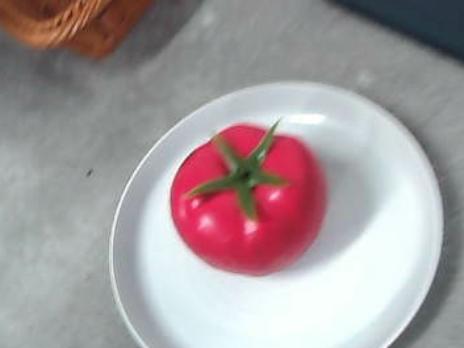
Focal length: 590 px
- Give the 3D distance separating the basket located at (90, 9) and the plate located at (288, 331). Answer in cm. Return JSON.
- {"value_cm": 23.4}
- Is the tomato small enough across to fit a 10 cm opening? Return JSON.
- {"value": true}
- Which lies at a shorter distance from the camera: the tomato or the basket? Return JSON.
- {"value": "tomato"}
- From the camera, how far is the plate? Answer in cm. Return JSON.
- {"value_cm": 31.7}
